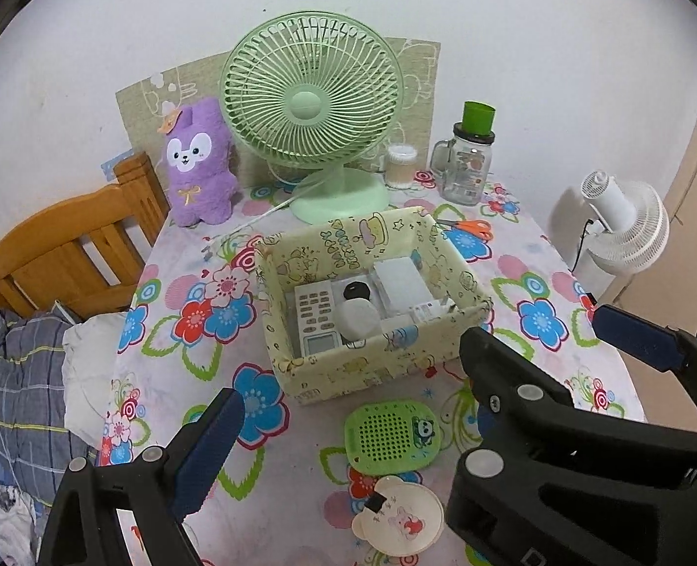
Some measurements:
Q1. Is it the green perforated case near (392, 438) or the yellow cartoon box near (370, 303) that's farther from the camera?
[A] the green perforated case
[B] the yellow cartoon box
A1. B

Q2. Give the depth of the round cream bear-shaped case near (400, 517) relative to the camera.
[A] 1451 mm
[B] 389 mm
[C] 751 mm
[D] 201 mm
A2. D

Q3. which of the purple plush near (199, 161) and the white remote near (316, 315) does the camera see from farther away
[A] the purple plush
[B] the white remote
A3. A

